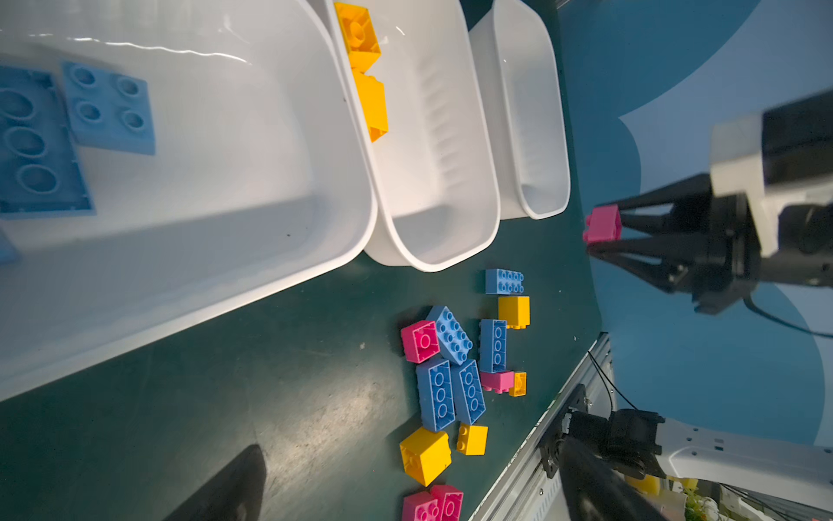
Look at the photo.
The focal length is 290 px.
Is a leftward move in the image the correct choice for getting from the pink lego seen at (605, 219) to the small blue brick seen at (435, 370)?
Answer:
yes
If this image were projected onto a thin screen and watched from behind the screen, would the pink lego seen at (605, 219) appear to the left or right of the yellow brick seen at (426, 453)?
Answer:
left
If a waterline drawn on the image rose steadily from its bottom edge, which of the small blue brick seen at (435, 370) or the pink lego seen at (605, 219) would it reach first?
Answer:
the small blue brick
